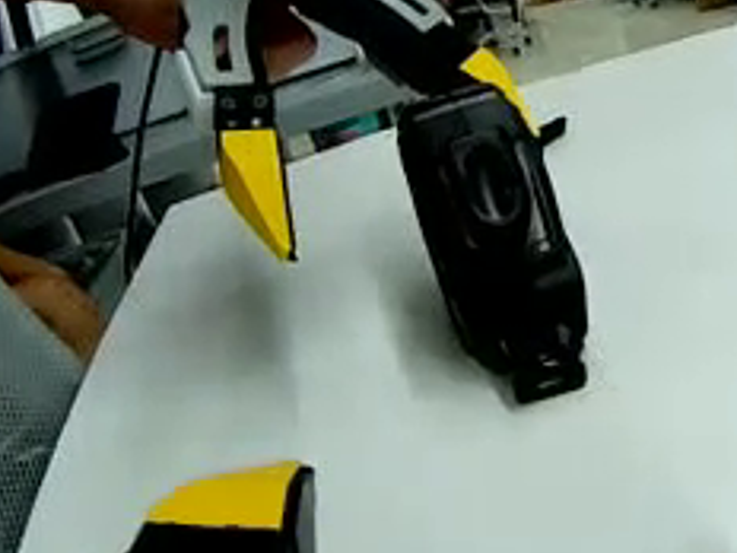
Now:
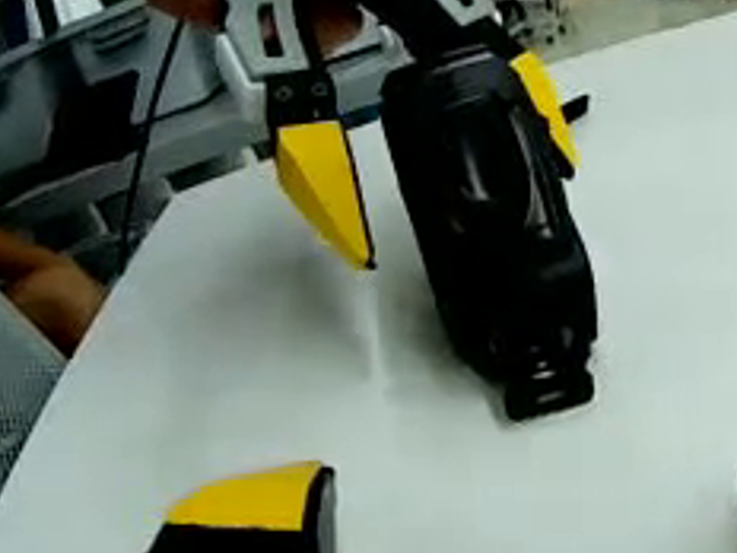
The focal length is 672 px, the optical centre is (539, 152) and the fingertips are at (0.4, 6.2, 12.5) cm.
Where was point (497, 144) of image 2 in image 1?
[505, 172]
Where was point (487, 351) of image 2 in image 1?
[498, 349]
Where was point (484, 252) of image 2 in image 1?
[490, 263]
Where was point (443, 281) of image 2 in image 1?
[453, 288]
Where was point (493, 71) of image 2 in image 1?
[498, 108]
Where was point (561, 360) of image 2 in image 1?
[559, 354]
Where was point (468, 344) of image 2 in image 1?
[479, 344]
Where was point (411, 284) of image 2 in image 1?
[421, 290]
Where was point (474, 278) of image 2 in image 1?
[485, 286]
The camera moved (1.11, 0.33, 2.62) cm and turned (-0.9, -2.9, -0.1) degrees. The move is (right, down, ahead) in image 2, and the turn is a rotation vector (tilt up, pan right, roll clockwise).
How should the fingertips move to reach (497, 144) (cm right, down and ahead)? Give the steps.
In image 1: (505, 172)
Lens distortion: small
Without the rotation = (505, 172) rotated by (0.9, 2.9, 0.1) degrees = (539, 161)
Parallax in x = 539 - 497 = 42 px
Pixels from centre = 539 - 539 = 0 px
Depth = (focal length * move right - pixels from centre * move ahead) / parallax = (672 * 1.11 - 0 * 2.62) / 42 = (745.92 - 0) / 42 = 745.92 / 42 = 17.8 cm
Right of the camera = (x - centre x) * depth / focal length = (497 - 539) * 17.8 / 672 = -1.1 cm
Down from the camera = (y - centre y) * depth / focal length = (144 - 152) * 17.8 / 672 = -0.2 cm
Offset = (right, down, depth) - fingertips = (-1.1, -0.2, 17.8) - (0.4, 6.2, 12.5) = (-1.5, -6.4, 5.3) cm
Between the fingers? no
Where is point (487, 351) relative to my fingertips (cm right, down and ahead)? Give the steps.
In image 1: (498, 349)
Lens distortion: small
Without the rotation = (498, 349) rotated by (0.9, 2.9, 0.1) degrees = (532, 337)
Parallax in x = 532 - 487 = 45 px
Pixels from centre = 532 - 539 = -7 px
Depth = (focal length * move right - pixels from centre * move ahead) / parallax = (672 * 1.11 - (-7) * 2.62) / 45 = (745.92 - (-18.34)) / 45 = 764.26 / 45 = 17.0 cm
Right of the camera ~ -1.4 cm
Down from the camera ~ 5.2 cm
Offset = (right, down, depth) - fingertips = (-1.4, 5.2, 17.0) - (0.4, 6.2, 12.5) = (-1.8, -1.0, 4.5) cm
Between the fingers? no
